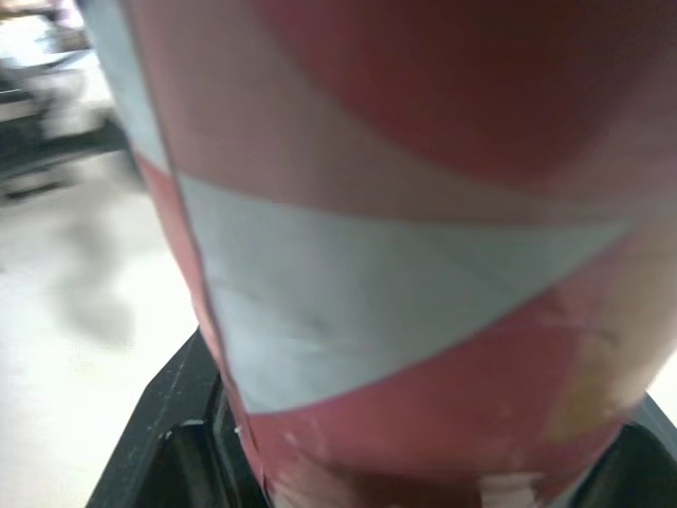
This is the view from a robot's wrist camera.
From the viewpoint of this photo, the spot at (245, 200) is 1.7 inches away.
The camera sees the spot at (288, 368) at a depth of 2.1 inches.
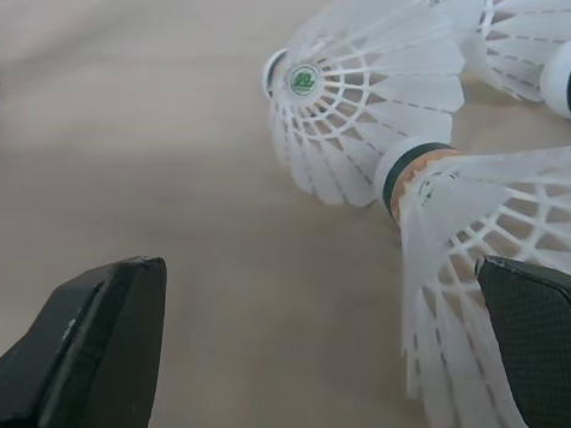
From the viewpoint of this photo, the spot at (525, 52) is 6.2 inches away.
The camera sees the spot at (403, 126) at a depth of 5.9 inches.
